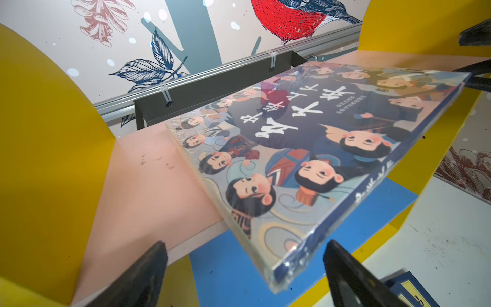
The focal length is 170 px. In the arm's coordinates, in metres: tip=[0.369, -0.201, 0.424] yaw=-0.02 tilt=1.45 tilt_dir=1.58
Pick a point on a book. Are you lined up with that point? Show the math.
Book: at (290, 148)
Going straight down, the gripper lands at: (243, 249)
Offset right in the image ≈ 0.038 m
Offset up in the image ≈ 0.051 m
Image right, in the arm's axes = (cos(yaw), sin(yaw)) = (cos(-0.02), sin(-0.02)) = (1.000, -0.020)
Image up, in the arm's axes = (-sin(yaw), cos(yaw)) = (0.020, 1.000)
Move = offset right × image right + offset up × image up = 0.038 × (1.000, -0.020) + 0.051 × (0.020, 1.000) = (0.039, 0.050) m
Target = tip + move = (0.369, -0.201) + (0.039, 0.050) = (0.408, -0.151) m
Distance to move = √(0.039² + 0.050²) = 0.063 m
Lined up (within 0.02 m)? 0.063 ≥ 0.02, so no
